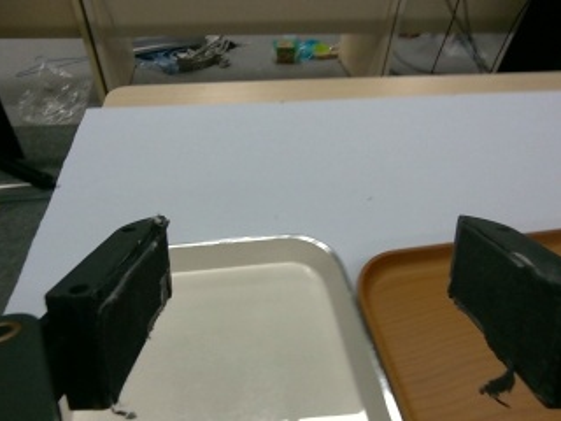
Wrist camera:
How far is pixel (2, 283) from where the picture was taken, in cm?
116.7 cm
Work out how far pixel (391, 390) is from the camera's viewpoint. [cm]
18.1 cm
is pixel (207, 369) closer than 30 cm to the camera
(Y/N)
Y
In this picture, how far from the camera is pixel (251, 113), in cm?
39.8 cm
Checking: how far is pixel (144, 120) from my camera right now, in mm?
380 mm
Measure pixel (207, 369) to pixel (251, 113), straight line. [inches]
10.7 in
